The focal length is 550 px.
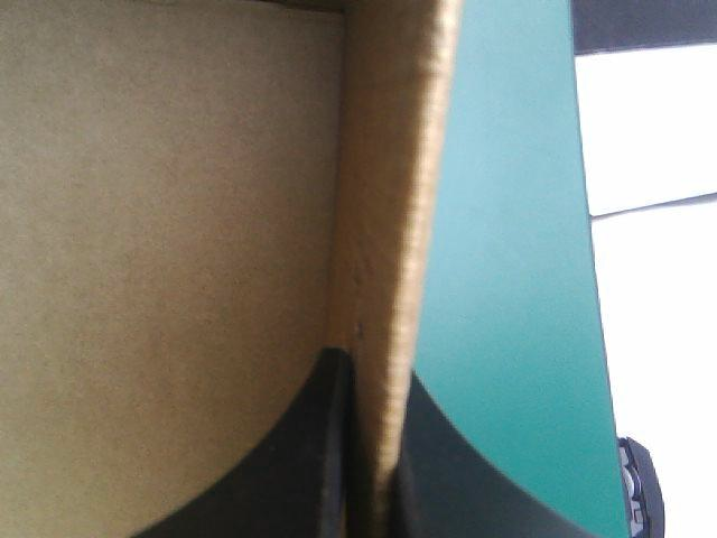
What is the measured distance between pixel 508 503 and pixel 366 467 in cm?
2.9

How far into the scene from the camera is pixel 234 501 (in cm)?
6.6

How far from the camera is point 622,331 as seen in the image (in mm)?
309

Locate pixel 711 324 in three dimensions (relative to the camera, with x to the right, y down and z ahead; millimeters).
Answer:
(213, 49, 335)

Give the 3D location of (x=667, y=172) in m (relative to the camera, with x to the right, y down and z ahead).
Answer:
(0.177, -0.040, 0.318)

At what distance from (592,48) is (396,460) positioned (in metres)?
0.282

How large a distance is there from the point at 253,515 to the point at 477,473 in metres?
0.030

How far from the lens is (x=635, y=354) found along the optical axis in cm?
31.3

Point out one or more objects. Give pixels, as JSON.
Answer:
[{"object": "raised side wall", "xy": [387, 168]}]

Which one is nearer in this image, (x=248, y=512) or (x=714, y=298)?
(x=248, y=512)

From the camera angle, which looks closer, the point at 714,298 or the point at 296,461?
the point at 296,461

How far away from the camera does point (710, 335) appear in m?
0.335

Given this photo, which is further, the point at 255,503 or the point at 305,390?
the point at 305,390

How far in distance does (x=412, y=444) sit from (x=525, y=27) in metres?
0.203

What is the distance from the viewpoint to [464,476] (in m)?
0.073

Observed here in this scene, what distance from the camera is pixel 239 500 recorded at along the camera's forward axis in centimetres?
6.6

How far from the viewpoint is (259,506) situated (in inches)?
2.55

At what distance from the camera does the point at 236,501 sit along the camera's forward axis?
6.6 centimetres
